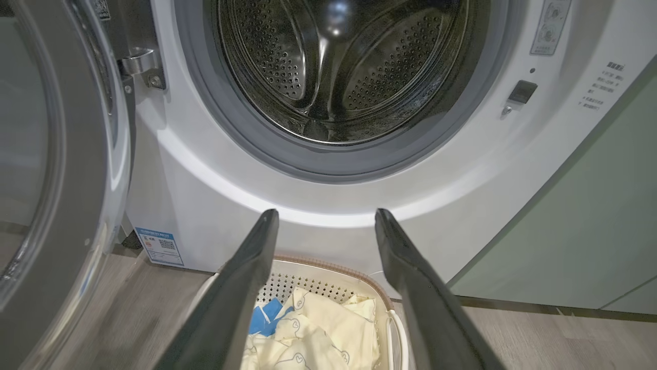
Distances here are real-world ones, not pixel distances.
### What distance is there between the spot at column 317, row 304 and the spot at column 517, row 112?
The distance is about 15.5 inches.

### State how much farther from the camera the spot at column 583, row 269 is than the spot at column 92, row 67.
About 12.8 inches.

### Let me know the depth of the spot at column 317, row 304.
About 16.5 inches.

### Who's farther from the camera here, the spot at column 517, row 112 or the spot at column 133, row 45?
The spot at column 517, row 112.

